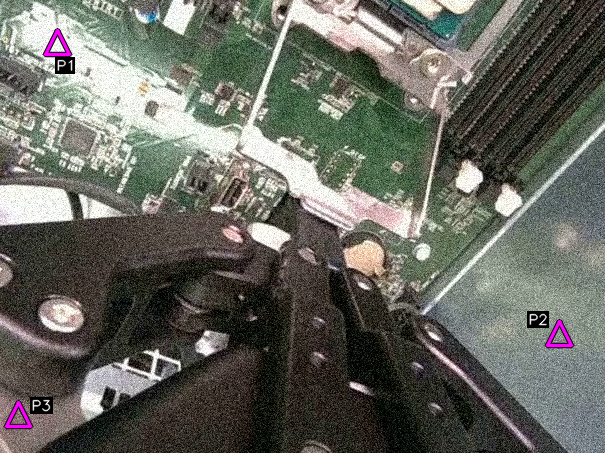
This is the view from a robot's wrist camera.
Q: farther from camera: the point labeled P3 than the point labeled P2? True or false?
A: False.
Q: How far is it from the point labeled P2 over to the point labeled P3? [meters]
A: 0.165m.
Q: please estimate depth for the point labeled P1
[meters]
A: 0.165m.
